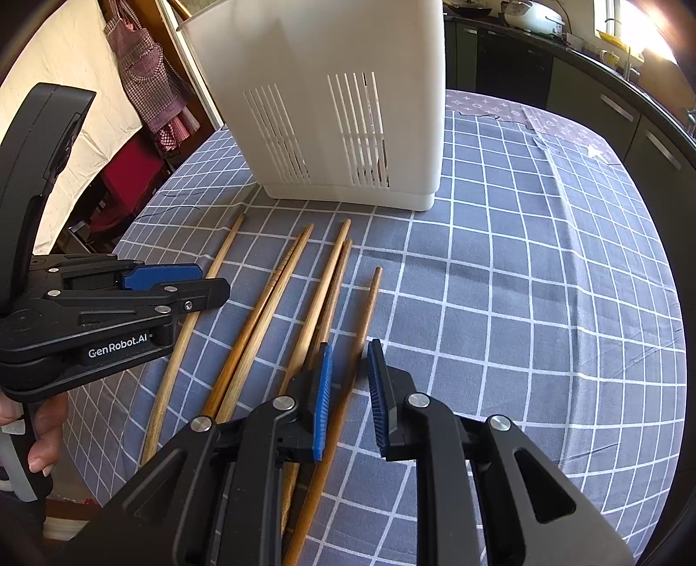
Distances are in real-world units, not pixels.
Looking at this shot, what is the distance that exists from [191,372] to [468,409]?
157 mm

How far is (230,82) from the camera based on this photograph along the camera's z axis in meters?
0.108

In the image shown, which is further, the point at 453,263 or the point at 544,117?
the point at 544,117

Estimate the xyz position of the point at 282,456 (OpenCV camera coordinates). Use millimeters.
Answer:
(-18, 48, 64)

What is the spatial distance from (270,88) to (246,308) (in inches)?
5.10

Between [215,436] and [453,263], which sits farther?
[453,263]

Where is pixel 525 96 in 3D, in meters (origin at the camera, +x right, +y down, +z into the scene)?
(0.715, -0.759, 0.676)

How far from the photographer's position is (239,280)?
0.169m

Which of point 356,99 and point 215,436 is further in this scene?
point 356,99

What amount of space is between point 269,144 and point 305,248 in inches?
2.90

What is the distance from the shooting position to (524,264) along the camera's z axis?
5.34 inches

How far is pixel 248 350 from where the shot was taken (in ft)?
0.448

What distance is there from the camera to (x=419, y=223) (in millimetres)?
164

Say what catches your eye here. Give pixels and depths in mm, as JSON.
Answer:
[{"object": "darker single chopstick", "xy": [357, 348], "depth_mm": 131}, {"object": "outermost chopstick", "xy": [192, 322], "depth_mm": 156}]

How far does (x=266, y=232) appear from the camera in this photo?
186 millimetres

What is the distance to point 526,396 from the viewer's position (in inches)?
3.99

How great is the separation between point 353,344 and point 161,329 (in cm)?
9.0

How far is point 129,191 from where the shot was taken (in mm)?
857
